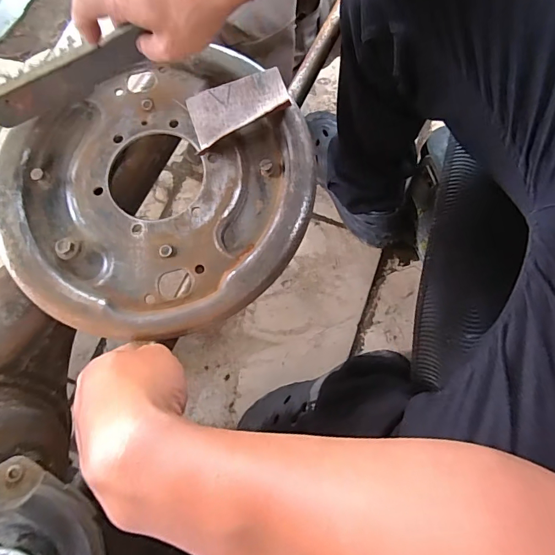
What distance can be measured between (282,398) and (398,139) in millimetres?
413

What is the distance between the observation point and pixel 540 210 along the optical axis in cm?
34.7

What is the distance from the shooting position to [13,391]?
1.342 ft

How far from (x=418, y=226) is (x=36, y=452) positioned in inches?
22.55

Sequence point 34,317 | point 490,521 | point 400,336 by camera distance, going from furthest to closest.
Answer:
1. point 400,336
2. point 34,317
3. point 490,521

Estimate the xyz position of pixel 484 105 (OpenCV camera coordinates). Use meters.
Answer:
(0.188, -0.156, 0.354)

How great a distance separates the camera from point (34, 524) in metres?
0.323

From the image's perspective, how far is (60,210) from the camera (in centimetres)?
40.5

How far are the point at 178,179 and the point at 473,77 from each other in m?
0.569

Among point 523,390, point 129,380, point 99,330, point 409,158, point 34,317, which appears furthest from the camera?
point 409,158

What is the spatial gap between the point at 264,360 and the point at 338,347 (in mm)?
124

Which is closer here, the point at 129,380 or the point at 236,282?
the point at 129,380

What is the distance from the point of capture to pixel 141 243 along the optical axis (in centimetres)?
39.2

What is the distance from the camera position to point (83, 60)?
0.361 meters

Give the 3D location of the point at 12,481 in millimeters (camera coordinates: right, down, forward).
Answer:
(-189, 142, 332)

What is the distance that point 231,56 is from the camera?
40.5 cm

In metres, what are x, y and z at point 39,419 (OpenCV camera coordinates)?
(-0.221, 0.128, 0.422)

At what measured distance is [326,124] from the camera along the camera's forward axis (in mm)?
713

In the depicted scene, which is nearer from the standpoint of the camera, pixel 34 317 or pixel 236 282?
pixel 236 282

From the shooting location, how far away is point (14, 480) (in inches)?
13.10

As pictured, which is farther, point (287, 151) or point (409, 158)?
point (409, 158)

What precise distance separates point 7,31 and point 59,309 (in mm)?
822

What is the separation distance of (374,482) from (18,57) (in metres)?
1.027
